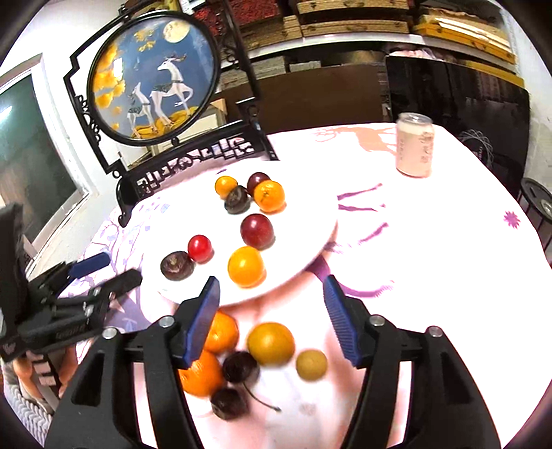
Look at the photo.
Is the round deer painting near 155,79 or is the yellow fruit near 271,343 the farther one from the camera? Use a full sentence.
Given the round deer painting near 155,79 and the yellow fruit near 271,343, the farther one from the lens is the round deer painting.
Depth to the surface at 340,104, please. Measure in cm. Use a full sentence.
The z-distance from the camera to the surface at 340,104 is 88.2 cm.
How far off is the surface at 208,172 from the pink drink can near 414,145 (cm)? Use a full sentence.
The straight-line distance between the pink drink can near 414,145 and the surface at 208,172 is 41.5 cm.
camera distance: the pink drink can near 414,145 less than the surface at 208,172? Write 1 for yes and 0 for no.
1
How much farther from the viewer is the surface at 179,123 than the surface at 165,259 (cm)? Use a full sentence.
With the surface at 165,259 set to zero depth, the surface at 179,123 sits at 14.7 cm.
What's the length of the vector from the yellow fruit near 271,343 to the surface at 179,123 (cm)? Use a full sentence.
Taking depth into account, the yellow fruit near 271,343 and the surface at 179,123 are 42.8 cm apart.
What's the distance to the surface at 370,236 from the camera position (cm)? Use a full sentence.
The surface at 370,236 appears at a camera distance of 21.7 cm.
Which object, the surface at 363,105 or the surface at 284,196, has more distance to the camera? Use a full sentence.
Measured from the camera, the farther of the surface at 363,105 and the surface at 284,196 is the surface at 363,105.
